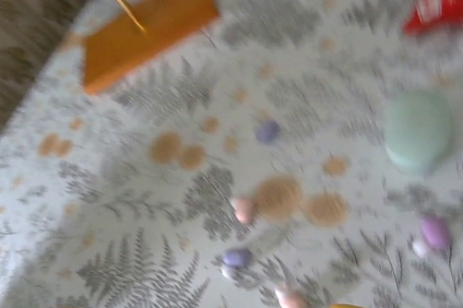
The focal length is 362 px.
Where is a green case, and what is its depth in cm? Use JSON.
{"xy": [419, 132], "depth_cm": 24.4}
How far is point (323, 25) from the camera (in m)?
0.359
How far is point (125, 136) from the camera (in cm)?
43.7
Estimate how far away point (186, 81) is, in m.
0.425
